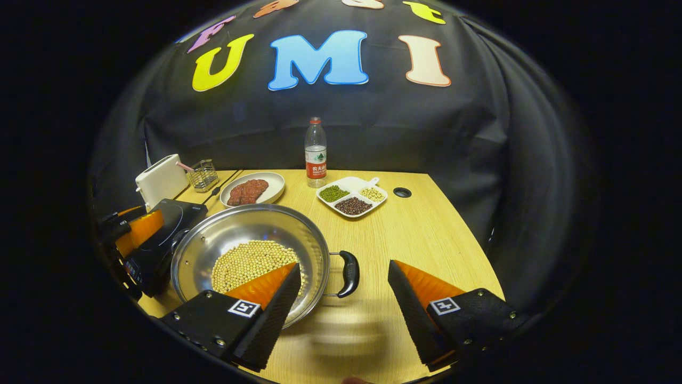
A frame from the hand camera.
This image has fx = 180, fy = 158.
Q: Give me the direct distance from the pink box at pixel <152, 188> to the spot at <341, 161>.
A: This image doesn't seem to have a pink box in it.
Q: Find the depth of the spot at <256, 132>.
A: 56cm
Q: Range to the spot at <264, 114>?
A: 52cm
